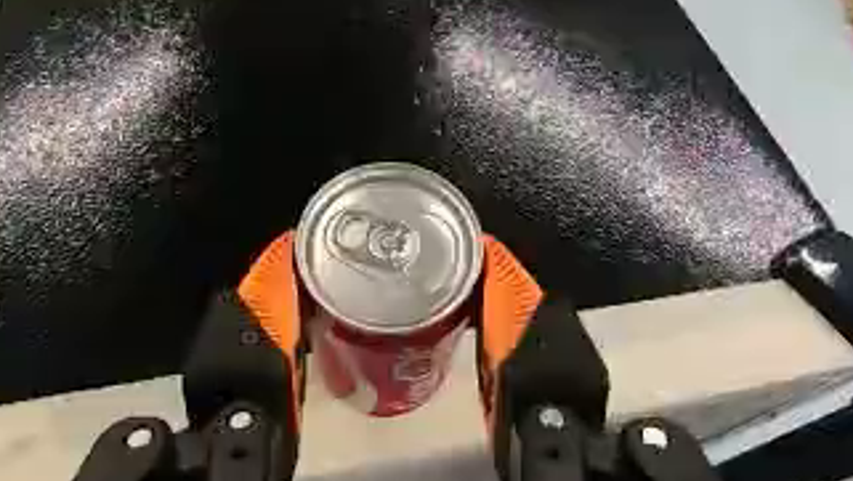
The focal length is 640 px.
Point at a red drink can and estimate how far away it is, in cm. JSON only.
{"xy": [386, 240], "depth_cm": 18.7}
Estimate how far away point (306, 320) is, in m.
0.193
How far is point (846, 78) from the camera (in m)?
1.773
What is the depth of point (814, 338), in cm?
31.9
